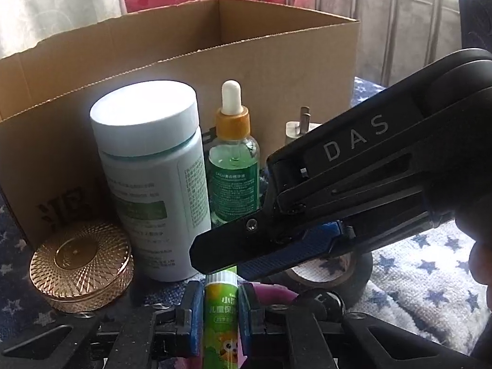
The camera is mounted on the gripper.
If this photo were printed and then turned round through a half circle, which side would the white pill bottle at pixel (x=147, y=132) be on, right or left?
right
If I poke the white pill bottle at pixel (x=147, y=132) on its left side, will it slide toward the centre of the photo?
yes
